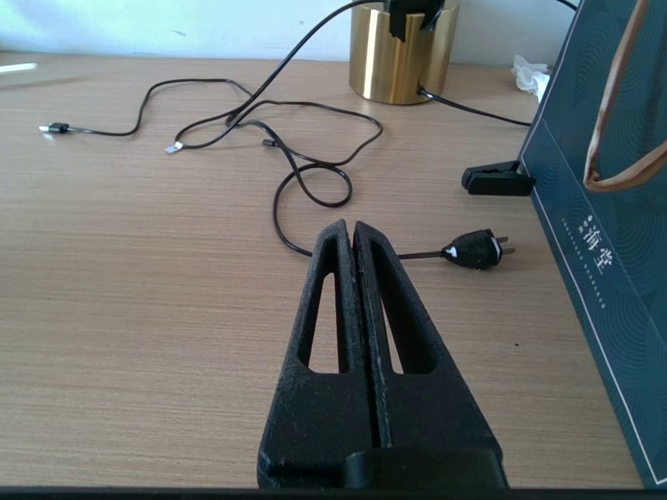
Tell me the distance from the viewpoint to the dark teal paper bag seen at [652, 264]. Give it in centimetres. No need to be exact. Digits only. 27
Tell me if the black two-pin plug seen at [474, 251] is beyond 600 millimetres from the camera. No
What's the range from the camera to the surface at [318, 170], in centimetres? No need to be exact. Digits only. 46
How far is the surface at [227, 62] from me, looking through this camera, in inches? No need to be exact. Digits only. 24
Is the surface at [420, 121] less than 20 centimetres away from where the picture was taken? No
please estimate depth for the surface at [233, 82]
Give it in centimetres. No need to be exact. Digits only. 58
